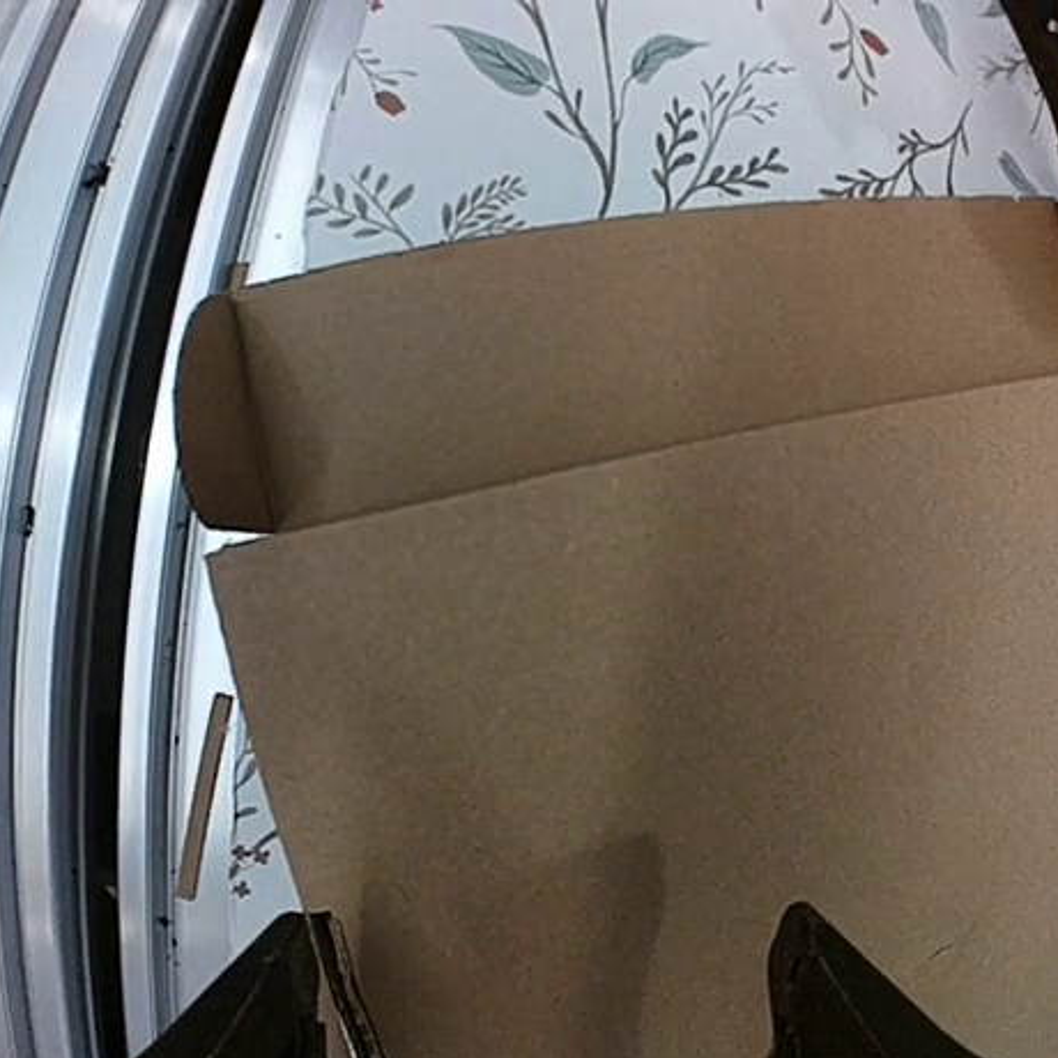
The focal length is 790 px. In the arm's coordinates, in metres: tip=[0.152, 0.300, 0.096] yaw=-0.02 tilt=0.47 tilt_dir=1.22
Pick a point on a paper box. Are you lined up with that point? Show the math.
Paper box: at (732, 564)
Going straight down, the gripper lands at: (517, 880)
Error right in the picture ≈ 0.038 m
Error up in the picture ≈ 0.050 m
Picture right, in the arm's axes = (cos(yaw), sin(yaw)) = (cos(-0.02), sin(-0.02)) = (1.000, -0.020)
Picture up, in the arm's axes = (-sin(yaw), cos(yaw)) = (0.020, 1.000)
Move = error right × picture right + error up × picture up = 0.038 × (1.000, -0.020) + 0.050 × (0.020, 1.000) = (0.039, 0.049) m
Target = tip + move = (0.152, 0.300) + (0.039, 0.049) = (0.191, 0.349) m
Distance to move = √(0.039² + 0.049²) = 0.063 m
Lined up (within 0.02 m)? 0.063 ≥ 0.02, so no
